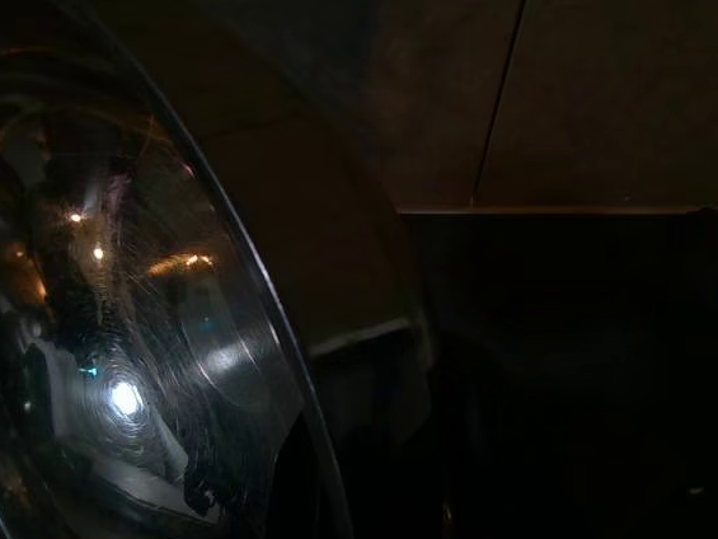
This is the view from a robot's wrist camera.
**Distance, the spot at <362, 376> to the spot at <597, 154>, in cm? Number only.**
36

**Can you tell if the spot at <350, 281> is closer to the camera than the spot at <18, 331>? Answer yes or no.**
Yes

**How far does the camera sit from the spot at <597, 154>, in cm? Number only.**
37

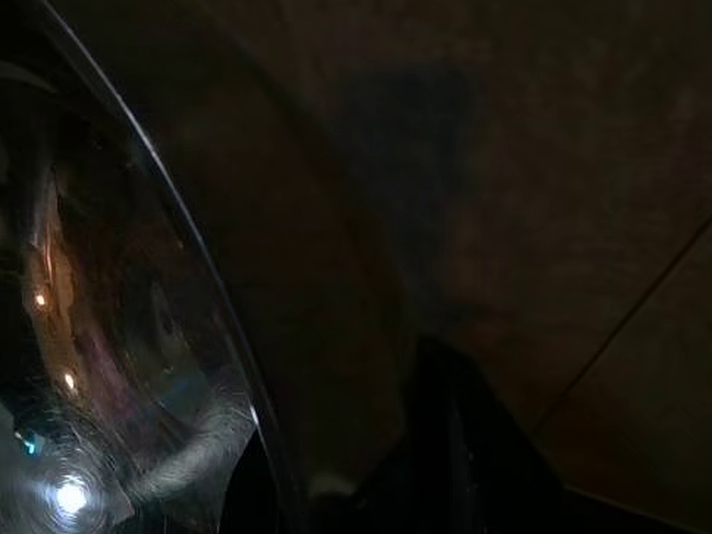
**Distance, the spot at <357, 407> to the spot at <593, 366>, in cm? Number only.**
27

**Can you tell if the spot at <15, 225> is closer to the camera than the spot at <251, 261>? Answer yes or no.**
No

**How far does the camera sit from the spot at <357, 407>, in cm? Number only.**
7

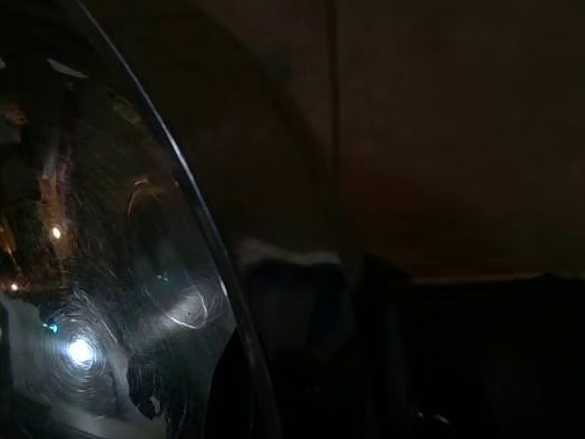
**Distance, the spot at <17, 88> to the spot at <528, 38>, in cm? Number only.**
23

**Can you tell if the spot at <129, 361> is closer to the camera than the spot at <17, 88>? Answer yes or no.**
No

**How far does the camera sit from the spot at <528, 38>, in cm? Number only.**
23

